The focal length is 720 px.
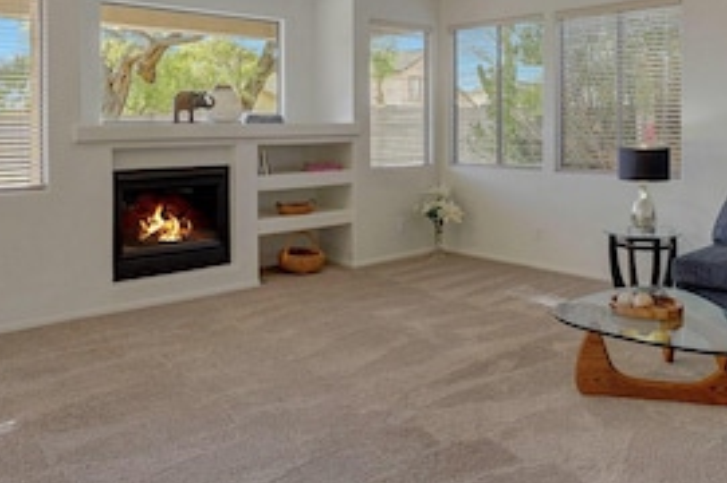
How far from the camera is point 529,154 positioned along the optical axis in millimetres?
6640

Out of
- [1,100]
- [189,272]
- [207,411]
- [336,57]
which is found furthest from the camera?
[336,57]

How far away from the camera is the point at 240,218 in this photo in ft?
19.5

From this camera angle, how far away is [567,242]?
6.36 metres

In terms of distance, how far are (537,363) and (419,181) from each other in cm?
339

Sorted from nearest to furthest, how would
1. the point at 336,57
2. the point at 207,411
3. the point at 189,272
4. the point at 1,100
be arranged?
1. the point at 207,411
2. the point at 1,100
3. the point at 189,272
4. the point at 336,57

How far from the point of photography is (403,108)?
282 inches

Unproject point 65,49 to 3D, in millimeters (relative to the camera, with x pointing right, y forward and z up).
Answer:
(-2034, 4826, 1339)

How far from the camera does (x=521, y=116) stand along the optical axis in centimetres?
666

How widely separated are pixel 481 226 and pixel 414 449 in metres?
4.19

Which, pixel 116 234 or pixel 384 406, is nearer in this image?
pixel 384 406

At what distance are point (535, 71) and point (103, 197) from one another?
3.89 meters

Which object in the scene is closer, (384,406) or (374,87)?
(384,406)

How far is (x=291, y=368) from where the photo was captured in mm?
4151

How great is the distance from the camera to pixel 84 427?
345 cm

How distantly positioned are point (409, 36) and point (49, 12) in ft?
11.6

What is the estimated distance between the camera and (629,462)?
303 cm

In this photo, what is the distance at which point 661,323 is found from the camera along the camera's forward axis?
3.53 metres

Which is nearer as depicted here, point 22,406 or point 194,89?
point 22,406

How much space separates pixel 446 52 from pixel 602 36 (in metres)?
1.76

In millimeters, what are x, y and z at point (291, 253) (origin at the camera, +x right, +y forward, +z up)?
(-635, 6507, -54)

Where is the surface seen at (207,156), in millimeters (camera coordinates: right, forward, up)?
(-1237, 5738, 715)

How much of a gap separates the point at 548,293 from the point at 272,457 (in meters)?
3.14
